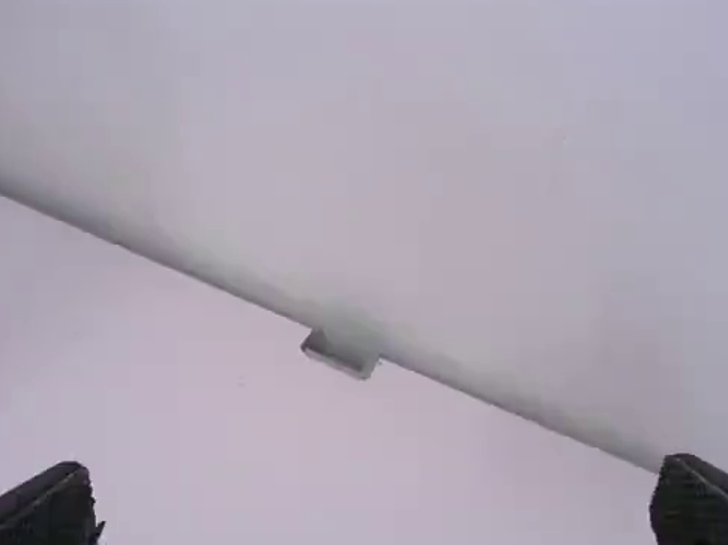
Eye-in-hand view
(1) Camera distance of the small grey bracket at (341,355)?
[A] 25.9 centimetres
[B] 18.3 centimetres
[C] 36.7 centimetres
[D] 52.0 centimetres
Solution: D
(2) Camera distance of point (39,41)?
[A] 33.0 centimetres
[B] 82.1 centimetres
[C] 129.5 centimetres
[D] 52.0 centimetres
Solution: D
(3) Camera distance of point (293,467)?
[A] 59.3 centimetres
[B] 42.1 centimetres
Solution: B
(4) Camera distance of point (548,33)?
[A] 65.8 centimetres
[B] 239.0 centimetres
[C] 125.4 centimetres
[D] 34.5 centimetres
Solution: D
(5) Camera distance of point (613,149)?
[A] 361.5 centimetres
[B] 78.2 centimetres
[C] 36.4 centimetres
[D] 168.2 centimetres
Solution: C
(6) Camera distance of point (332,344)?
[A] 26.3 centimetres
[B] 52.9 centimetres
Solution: B
